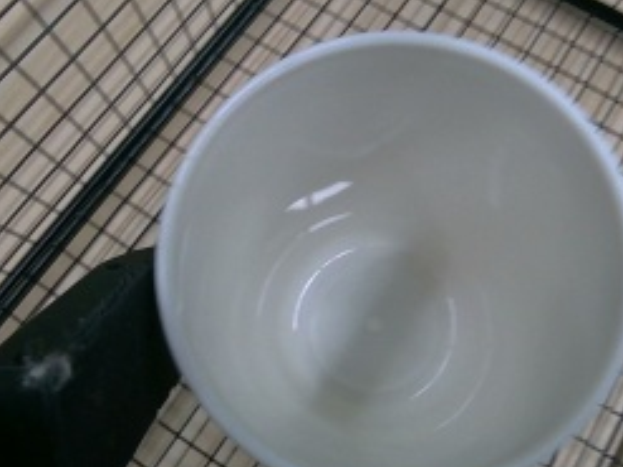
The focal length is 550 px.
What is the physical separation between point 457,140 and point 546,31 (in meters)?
0.136

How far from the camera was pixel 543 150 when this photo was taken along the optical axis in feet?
0.303

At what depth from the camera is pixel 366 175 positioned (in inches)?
5.33

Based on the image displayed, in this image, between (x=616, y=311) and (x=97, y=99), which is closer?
(x=616, y=311)

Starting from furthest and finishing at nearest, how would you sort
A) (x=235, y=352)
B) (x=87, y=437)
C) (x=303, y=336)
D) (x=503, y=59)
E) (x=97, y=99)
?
(x=97, y=99), (x=303, y=336), (x=235, y=352), (x=503, y=59), (x=87, y=437)

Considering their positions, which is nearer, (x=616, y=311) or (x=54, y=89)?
(x=616, y=311)

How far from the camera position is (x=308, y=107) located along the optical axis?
102 mm

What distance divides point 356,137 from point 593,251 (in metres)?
0.054

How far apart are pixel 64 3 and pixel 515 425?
23.0 centimetres

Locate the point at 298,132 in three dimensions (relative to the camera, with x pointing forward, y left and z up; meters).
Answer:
(0.107, 0.002, 0.020)

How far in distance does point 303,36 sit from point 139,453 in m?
0.161

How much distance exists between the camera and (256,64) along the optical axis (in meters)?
0.216

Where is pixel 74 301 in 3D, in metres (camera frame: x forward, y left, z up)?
(0.072, 0.030, -0.009)

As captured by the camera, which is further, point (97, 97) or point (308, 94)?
point (97, 97)

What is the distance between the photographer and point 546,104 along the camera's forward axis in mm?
85

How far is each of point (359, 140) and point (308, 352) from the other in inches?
3.25

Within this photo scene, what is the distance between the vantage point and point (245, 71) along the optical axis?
21.6 cm

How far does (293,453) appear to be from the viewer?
8.0 centimetres

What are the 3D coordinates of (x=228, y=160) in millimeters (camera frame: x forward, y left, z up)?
(96, 14, 13)

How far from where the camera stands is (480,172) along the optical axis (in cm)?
11.4

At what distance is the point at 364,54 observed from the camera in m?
0.093

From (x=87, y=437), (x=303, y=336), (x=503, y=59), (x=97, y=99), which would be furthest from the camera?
(x=97, y=99)

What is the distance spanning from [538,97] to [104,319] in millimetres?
72
